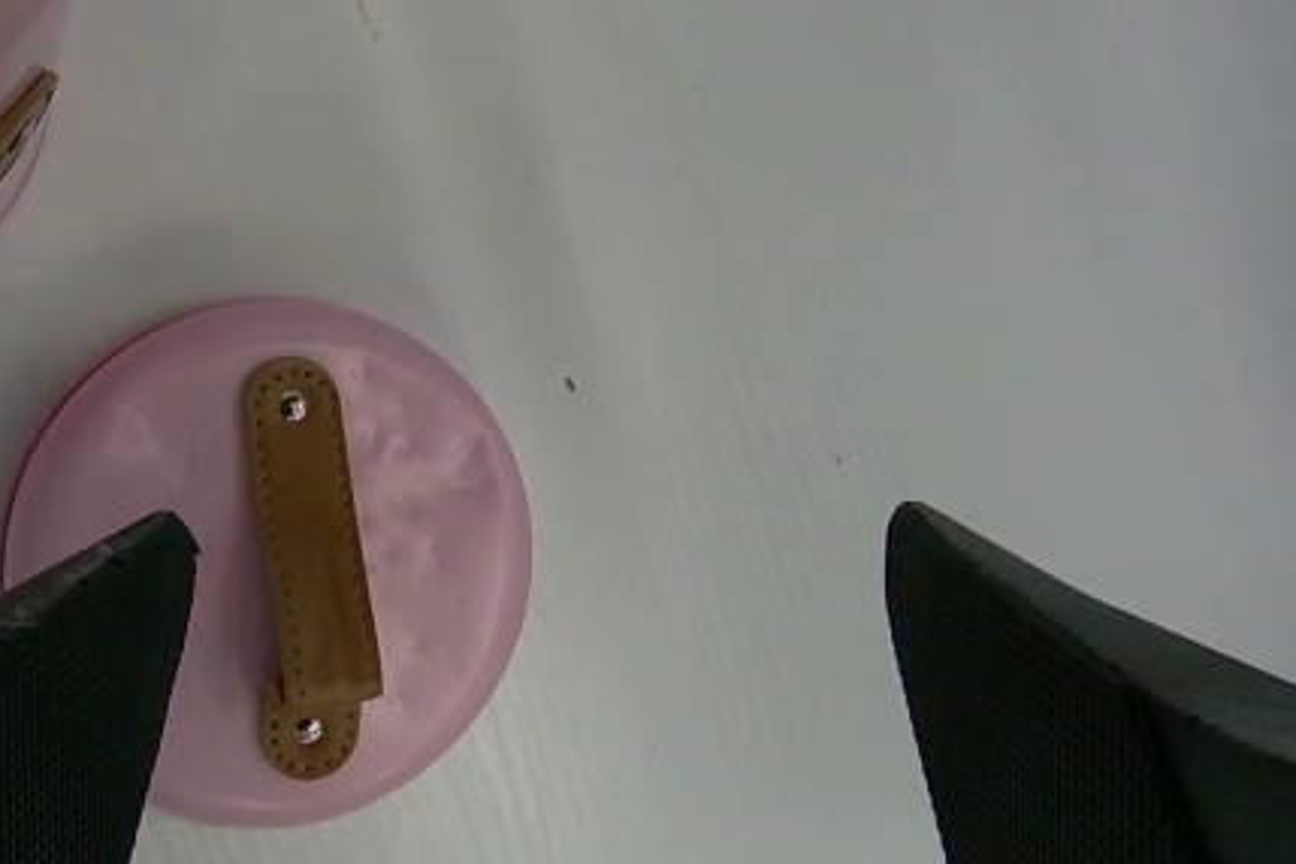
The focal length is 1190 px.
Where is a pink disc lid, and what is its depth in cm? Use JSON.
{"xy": [143, 442], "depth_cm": 22.4}
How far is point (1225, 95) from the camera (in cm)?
39.1
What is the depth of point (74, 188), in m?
0.239
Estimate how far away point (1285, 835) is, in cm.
6.8
